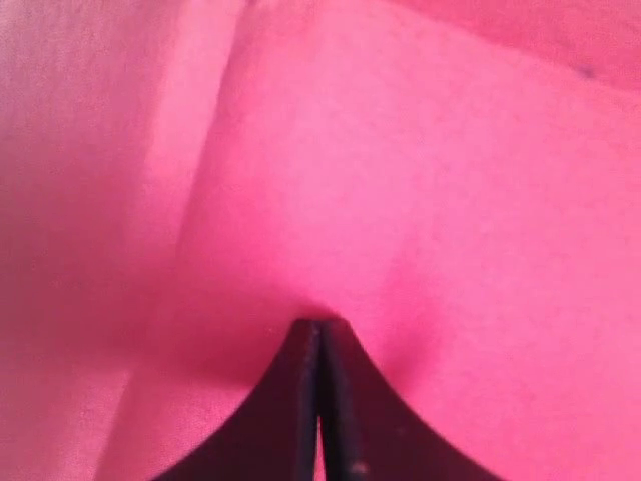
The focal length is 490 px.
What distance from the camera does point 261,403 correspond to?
0.265 feet

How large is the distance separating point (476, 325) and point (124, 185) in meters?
0.08

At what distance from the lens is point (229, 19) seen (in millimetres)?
101

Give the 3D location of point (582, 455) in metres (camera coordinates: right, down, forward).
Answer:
(0.060, 0.053, 0.113)

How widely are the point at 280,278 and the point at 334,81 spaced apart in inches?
1.75

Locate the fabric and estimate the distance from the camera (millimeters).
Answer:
(401, 151), 108 millimeters

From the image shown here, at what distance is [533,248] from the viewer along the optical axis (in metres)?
0.11

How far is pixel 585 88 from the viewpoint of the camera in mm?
105

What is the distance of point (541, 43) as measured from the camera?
103mm

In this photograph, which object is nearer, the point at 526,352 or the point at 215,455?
the point at 215,455

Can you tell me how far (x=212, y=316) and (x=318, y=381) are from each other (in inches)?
1.15

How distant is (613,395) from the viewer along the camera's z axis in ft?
0.37

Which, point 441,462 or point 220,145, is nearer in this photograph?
point 441,462

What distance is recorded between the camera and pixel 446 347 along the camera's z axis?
0.371 feet

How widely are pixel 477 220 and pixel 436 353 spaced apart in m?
0.03

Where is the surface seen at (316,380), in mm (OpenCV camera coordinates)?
(0, 31, 97)

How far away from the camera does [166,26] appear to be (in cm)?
10.1
